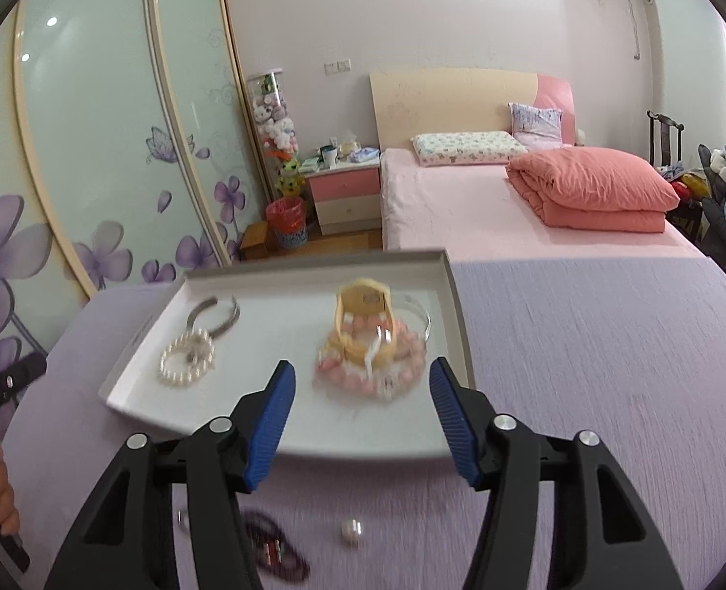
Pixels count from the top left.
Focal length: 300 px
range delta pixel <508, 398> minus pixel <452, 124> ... -1526 millimetres
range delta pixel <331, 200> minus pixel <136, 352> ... 1599 millimetres
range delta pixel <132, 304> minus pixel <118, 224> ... -447 millimetres
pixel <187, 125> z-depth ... 1144 millimetres
